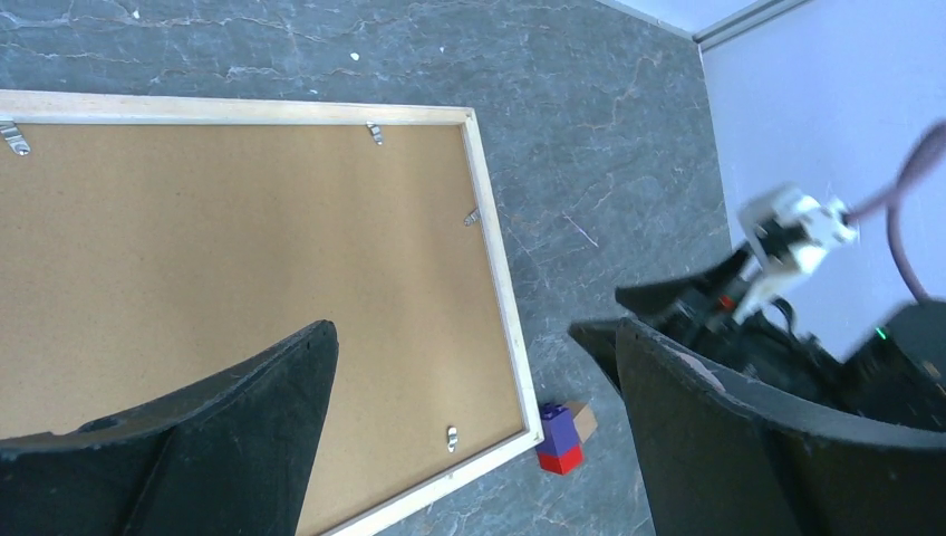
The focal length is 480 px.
Q1. Tell me the sideways distance I'd have to cover to line up with the small metal clip at (451, 430).
A: 24 mm left
B: 24 mm right
A1. A

